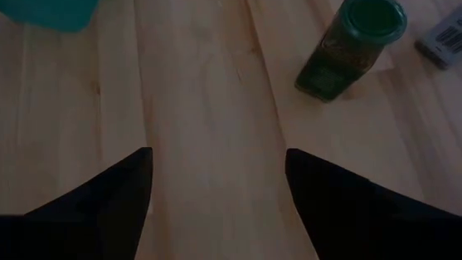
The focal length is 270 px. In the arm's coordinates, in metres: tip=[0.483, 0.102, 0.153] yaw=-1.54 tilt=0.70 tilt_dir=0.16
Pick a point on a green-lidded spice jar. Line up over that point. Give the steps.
Green-lidded spice jar: at (368, 24)
Spot straight below the gripper: (228, 186)
Error right in the image ≈ 0.101 m
Error up in the image ≈ 0.100 m
Image right, in the arm's axes = (cos(yaw), sin(yaw)) = (cos(-1.54), sin(-1.54)) = (0.031, -1.000)
Image up, in the arm's axes = (-sin(yaw), cos(yaw)) = (1.000, 0.031)
Move = error right * image right + error up * image up = 0.101 * (0.031, -1.000) + 0.100 * (1.000, 0.031) = (0.103, -0.098) m
Target = tip + move = (0.483, 0.102) + (0.103, -0.098) = (0.586, 0.004) m
Distance to move = sqrt(0.103^2 + (-0.098)^2) = 0.142 m
Lined up already (within 0.02 m)? 0.142 >= 0.02, so no
